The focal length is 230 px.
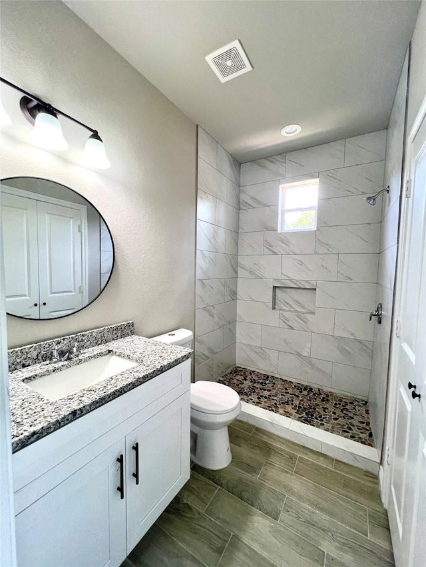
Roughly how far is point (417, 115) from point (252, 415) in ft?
7.47

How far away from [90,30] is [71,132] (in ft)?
2.11

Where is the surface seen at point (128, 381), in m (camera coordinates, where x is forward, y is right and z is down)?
(0.96, -0.36, 0.41)

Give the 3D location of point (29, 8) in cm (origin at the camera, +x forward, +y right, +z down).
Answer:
(107, -86, -129)

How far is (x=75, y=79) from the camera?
125 centimetres

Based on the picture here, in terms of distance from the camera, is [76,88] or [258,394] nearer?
[76,88]

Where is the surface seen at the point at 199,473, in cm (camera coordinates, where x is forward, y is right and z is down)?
(157, -9, 131)

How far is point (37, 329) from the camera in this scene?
3.81 ft

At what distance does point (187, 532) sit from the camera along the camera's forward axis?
121cm

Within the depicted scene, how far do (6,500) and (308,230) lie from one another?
2820mm

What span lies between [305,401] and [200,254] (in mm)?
1848

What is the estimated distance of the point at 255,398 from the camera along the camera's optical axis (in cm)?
238

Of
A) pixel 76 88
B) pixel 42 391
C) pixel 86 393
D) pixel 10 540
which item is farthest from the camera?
pixel 76 88

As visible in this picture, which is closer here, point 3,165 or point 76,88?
point 3,165

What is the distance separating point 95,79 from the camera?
53.1 inches

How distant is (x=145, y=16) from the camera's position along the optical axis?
1248mm

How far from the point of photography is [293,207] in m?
2.73

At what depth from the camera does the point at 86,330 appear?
1369mm

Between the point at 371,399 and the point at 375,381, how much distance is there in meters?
0.29

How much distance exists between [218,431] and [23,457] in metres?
1.25

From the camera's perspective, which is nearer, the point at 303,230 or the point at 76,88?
the point at 76,88

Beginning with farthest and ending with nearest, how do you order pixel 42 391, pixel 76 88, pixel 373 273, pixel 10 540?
1. pixel 373 273
2. pixel 76 88
3. pixel 42 391
4. pixel 10 540

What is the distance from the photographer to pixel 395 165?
5.28ft
